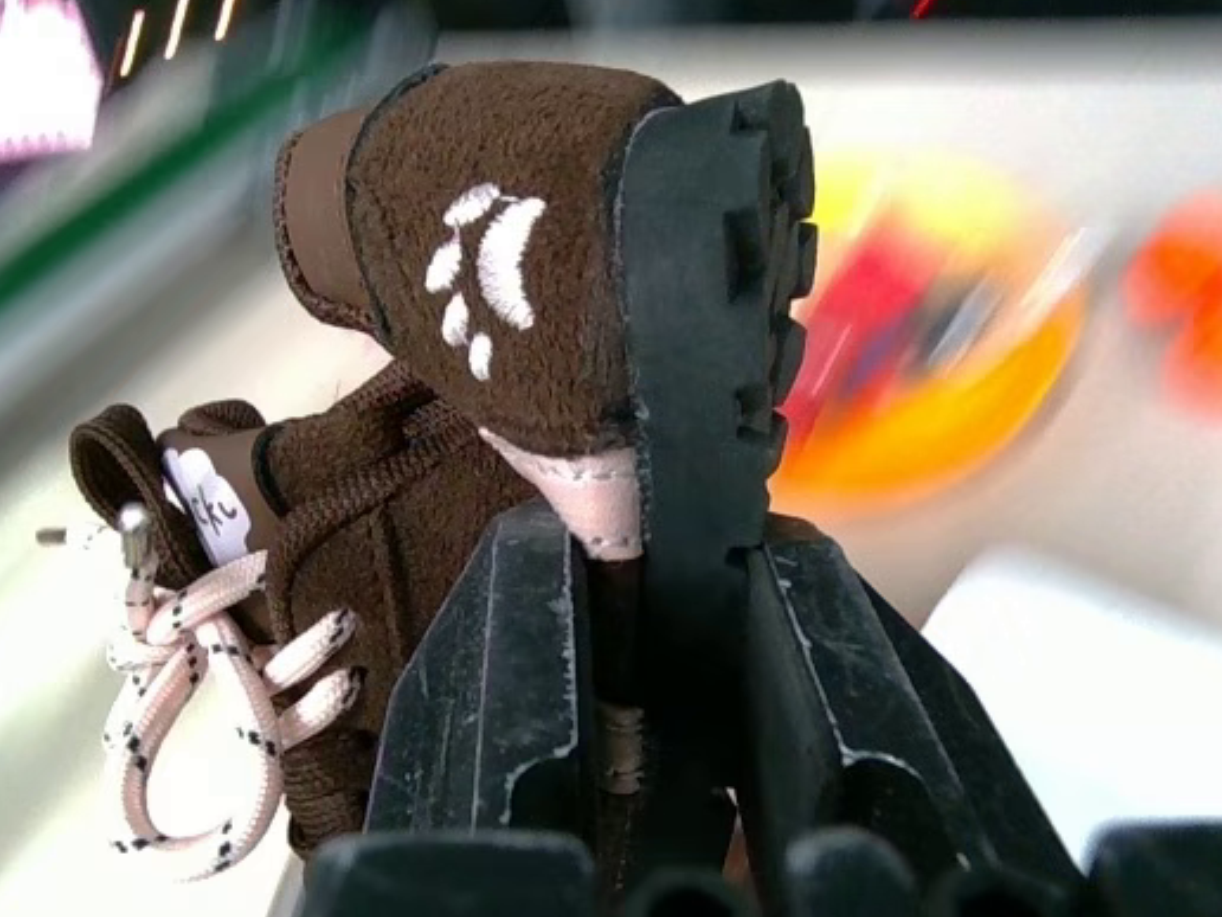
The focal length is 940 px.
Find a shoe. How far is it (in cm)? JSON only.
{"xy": [579, 249], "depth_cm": 7.9}
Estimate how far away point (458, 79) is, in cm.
9.2
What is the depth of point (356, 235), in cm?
9.2
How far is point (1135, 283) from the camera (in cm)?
38.2
